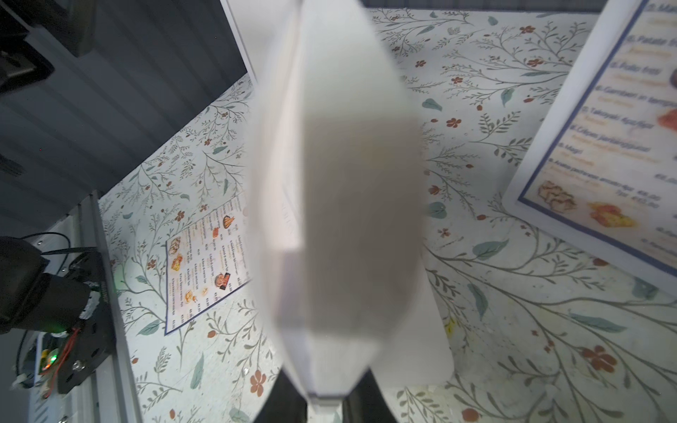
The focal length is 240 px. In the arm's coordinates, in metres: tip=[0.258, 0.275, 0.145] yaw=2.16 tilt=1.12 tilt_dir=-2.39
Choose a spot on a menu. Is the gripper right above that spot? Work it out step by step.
Menu: at (208, 270)
Where the gripper would land: (378, 370)
Offset right in the image ~ -0.207 m
Offset up in the image ~ 0.103 m
Image right, in the arm's axes = (cos(yaw), sin(yaw)) = (cos(2.16), sin(2.16)) = (-0.556, 0.831)
Image up, in the arm's axes = (-sin(yaw), cos(yaw)) = (-0.831, -0.556)
Move = offset right * image right + offset up * image up = -0.207 * (-0.556, 0.831) + 0.103 * (-0.831, -0.556) = (0.029, -0.229) m
Target = tip + move = (0.258, 0.275) + (0.029, -0.229) = (0.287, 0.046) m
Length of the move = sqrt(0.029**2 + (-0.229)**2) = 0.231 m
Lined up (within 0.02 m)? 0.231 >= 0.02, so no
